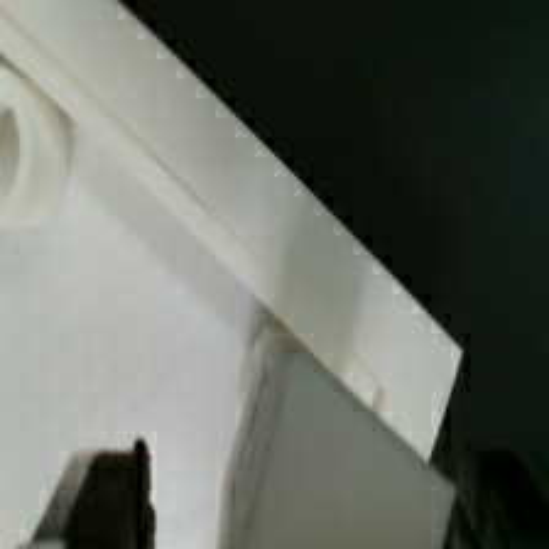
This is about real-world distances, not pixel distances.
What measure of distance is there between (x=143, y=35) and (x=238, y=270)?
53 millimetres

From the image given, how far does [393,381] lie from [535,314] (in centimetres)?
7.6

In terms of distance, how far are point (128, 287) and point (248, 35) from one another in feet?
0.243

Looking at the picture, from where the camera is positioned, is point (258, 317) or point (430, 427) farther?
point (258, 317)

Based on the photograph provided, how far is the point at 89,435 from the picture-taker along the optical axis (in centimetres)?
15.7

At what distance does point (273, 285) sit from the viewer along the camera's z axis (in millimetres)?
132

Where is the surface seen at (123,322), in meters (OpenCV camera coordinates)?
(-0.062, 0.012, 0.155)

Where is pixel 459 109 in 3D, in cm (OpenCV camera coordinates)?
(7.4, -3.7, 15.9)

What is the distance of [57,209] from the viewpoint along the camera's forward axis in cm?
15.2

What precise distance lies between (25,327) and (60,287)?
0.016 meters

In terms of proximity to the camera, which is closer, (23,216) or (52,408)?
(23,216)

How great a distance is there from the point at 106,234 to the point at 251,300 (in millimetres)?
59

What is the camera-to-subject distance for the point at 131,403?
15.7cm

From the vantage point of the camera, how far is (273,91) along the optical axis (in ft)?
0.510

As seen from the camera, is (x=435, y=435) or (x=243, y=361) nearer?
(x=435, y=435)

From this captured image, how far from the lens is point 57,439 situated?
0.512ft

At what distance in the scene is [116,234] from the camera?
0.503ft

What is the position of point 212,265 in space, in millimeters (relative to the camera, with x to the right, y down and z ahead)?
(-27, -1, 156)

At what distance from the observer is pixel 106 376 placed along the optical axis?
0.511ft

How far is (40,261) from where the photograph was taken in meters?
0.152

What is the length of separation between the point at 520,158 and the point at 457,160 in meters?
0.027
